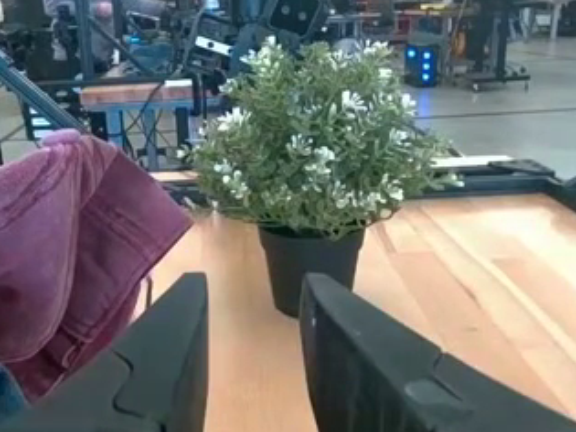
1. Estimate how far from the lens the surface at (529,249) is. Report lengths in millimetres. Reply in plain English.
In this image, the depth of the surface at (529,249) is roughly 642 mm.
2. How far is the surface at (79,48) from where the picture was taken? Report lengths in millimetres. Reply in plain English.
From the viewpoint of this photo, the surface at (79,48) is 2360 mm away.
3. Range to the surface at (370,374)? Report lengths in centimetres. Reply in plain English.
The depth of the surface at (370,374) is 7.5 cm.
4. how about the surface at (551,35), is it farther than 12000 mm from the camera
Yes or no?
no
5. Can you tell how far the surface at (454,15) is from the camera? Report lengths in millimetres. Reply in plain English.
From the viewpoint of this photo, the surface at (454,15) is 4919 mm away.
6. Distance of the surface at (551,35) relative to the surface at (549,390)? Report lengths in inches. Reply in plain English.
The distance from the surface at (549,390) to the surface at (551,35) is 206.0 in.
